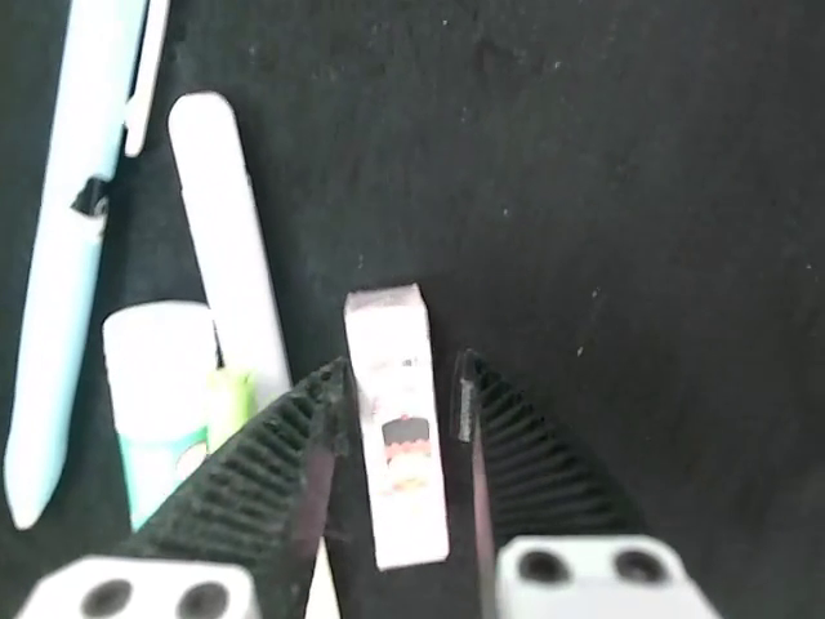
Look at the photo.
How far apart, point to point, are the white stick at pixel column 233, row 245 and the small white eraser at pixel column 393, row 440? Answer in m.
0.052
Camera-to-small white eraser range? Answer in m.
0.123
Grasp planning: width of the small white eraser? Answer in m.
0.016
